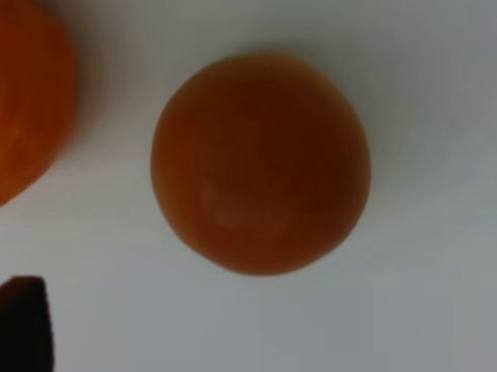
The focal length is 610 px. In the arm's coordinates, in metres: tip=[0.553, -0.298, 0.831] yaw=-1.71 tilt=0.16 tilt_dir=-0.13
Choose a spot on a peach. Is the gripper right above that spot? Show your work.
Peach: at (262, 162)
Going straight down, the gripper lands at: (275, 227)
Offset right in the picture: about -0.003 m
Offset up in the picture: about 0.016 m
Picture right, in the arm's axes = (cos(yaw), sin(yaw)) = (cos(-1.71), sin(-1.71)) = (-0.139, -0.990)
Picture up, in the arm's axes = (-sin(yaw), cos(yaw)) = (0.990, -0.139)
Move = offset right * picture right + offset up * picture up = -0.003 * (-0.139, -0.990) + 0.016 * (0.990, -0.139) = (0.016, 0.001) m
Target = tip + move = (0.553, -0.298) + (0.016, 0.001) = (0.569, -0.297) m
Length of the move = sqrt(0.016^2 + 0.001^2) = 0.016 m
Lined up (within 0.02 m)? 0.016 < 0.02, so yes
